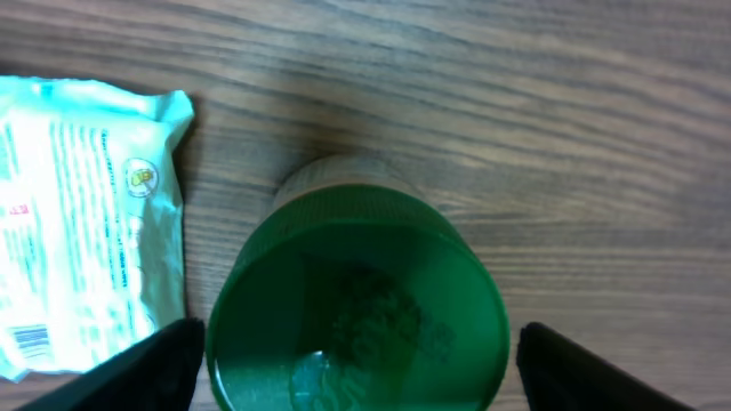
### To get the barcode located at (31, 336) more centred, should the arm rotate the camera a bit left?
yes

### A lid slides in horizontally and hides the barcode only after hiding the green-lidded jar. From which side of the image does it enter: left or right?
right

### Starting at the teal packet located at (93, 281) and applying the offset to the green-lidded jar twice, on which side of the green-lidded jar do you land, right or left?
right

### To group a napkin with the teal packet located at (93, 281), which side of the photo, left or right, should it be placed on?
left

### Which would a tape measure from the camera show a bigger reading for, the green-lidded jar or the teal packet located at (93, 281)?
the teal packet

